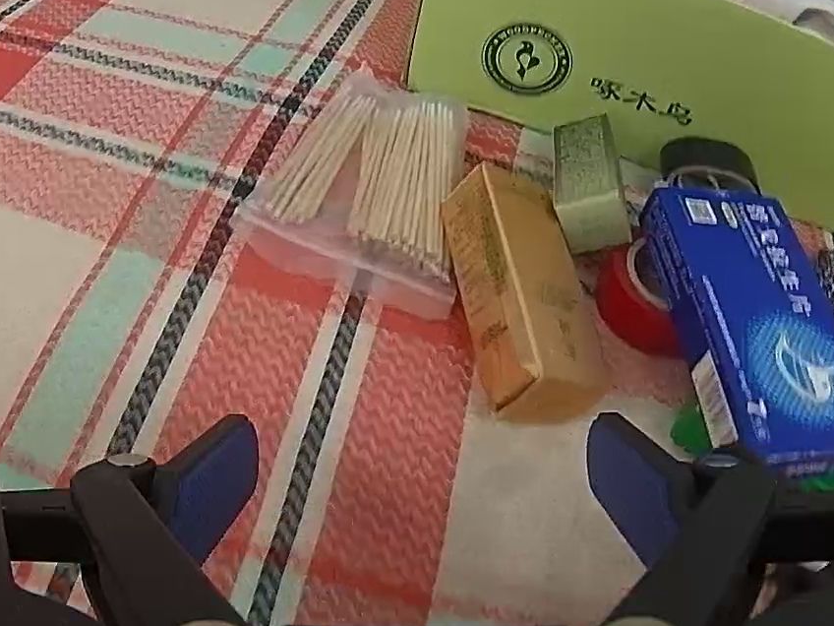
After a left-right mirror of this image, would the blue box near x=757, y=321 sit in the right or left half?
Left.
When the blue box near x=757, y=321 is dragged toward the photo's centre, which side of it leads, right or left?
Left.
